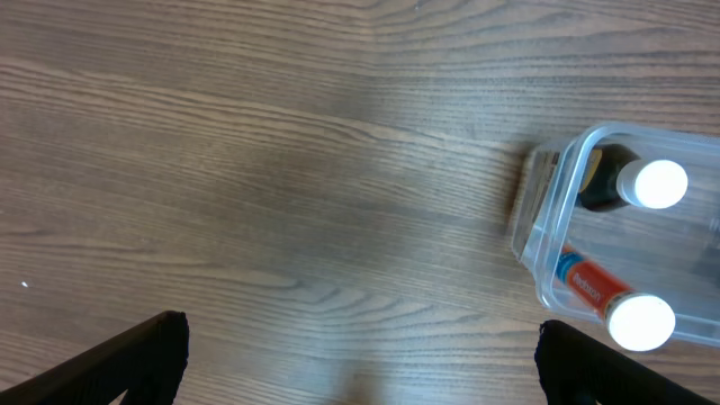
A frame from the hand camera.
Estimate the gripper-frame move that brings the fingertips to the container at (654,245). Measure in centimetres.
27.3 right, 11.2 down and 21.5 forward
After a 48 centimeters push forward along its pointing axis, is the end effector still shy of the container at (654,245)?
No.
